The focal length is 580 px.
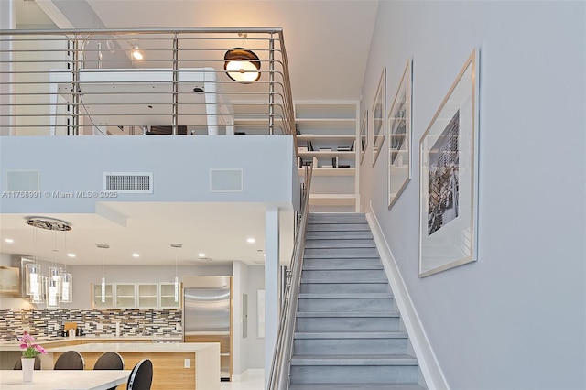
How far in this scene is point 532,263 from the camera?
74.4 inches

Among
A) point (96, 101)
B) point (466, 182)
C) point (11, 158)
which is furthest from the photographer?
point (96, 101)

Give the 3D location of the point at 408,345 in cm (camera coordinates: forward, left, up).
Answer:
(417, -83, -108)

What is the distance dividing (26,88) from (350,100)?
5442mm

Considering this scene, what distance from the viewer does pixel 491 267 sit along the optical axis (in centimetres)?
232

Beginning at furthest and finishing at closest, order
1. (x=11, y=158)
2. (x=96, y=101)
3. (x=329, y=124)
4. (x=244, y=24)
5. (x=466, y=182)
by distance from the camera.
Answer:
(x=329, y=124)
(x=244, y=24)
(x=96, y=101)
(x=11, y=158)
(x=466, y=182)

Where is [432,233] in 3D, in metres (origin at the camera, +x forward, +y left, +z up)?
(3.33, -0.80, -0.22)

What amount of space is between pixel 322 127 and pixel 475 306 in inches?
309

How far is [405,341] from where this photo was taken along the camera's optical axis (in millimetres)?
4262

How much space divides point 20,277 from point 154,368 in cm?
366

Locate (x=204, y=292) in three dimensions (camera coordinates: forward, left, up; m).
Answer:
(11.19, 1.70, -1.87)

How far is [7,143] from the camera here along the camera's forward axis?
459cm

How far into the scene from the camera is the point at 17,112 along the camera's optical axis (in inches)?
236

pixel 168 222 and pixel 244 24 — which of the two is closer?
pixel 168 222

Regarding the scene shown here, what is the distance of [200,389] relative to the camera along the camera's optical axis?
24.8 ft

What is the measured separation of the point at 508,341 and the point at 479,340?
39 cm

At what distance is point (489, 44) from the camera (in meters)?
2.39

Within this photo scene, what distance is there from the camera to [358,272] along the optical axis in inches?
216

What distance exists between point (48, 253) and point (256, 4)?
5.37m

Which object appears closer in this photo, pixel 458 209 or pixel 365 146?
pixel 458 209

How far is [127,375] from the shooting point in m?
5.52

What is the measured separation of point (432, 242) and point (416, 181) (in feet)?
2.54
